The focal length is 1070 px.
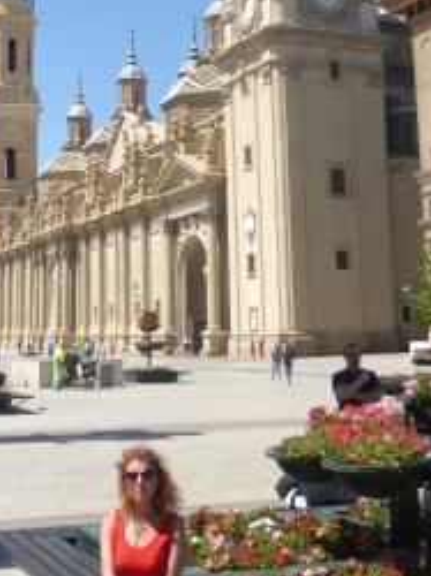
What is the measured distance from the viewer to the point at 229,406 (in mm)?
27759

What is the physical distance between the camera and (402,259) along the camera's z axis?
194 ft

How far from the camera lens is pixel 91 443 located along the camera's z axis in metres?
19.7

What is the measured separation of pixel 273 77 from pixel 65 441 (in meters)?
38.6

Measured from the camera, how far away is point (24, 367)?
1649 inches

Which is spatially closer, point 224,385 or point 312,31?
point 224,385

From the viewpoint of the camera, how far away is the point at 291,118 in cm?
5558

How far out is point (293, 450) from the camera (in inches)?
297

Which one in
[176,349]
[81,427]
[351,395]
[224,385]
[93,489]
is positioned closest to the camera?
[351,395]

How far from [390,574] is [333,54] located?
174 feet

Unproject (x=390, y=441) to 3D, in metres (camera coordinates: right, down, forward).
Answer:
(1.09, 0.93, 6.81)

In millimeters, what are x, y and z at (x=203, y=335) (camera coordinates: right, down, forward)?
(-663, 2683, 63756)

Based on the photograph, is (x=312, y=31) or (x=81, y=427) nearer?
(x=81, y=427)

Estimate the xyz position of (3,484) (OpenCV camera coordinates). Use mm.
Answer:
(-2778, 2542, 14587)

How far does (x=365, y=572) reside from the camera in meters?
6.59

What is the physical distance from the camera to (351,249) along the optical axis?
186ft

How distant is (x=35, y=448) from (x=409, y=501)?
12425mm

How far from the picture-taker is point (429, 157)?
50251 mm

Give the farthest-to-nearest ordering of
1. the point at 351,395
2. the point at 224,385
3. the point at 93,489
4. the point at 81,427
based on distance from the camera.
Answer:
the point at 224,385 > the point at 81,427 > the point at 93,489 > the point at 351,395

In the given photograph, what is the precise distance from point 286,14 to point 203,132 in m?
15.1

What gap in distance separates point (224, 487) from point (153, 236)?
6165cm

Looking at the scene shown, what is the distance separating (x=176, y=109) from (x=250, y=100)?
64.7 ft

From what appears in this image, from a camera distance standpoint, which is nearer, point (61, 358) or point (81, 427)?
point (81, 427)
